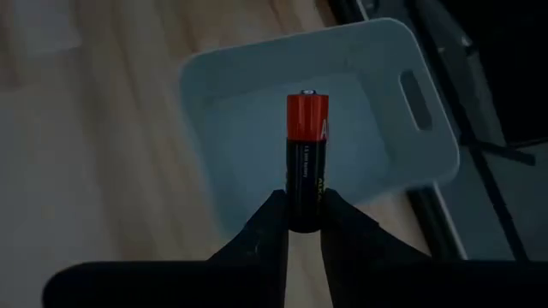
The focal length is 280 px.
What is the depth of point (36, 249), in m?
0.22
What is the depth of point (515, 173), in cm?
139.2
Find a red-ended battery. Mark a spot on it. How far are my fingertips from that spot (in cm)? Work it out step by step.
Where the fingertips would meet: pixel (303, 203), depth ~ 10.9 cm
Red-ended battery: pixel (306, 103), depth ~ 8.7 cm
Ahead = object depth - fingertip depth = 8.7 - 10.9 = -2.2 cm
Right of the fingertips ~ -0.1 cm
Down from the fingertips ~ -3.5 cm
Straight-line distance = sqrt(ahead**2 + right**2 + down**2) = sqrt((-2.2)**2 + (-0.1)**2 + (-3.5)**2) = 4.1 cm
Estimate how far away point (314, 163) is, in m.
0.09
